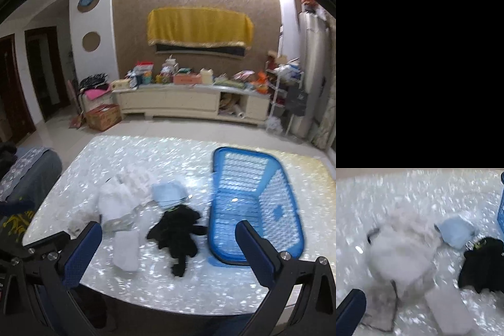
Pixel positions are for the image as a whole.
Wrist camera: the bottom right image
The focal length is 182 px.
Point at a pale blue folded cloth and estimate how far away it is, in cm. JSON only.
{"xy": [458, 232], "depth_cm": 42.0}
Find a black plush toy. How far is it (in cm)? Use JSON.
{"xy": [487, 268], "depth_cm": 32.6}
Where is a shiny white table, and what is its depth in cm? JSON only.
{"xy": [379, 204], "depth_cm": 47.5}
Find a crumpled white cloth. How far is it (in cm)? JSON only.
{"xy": [403, 252], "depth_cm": 33.9}
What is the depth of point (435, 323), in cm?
28.8
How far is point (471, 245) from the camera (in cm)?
40.5
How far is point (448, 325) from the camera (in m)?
0.287
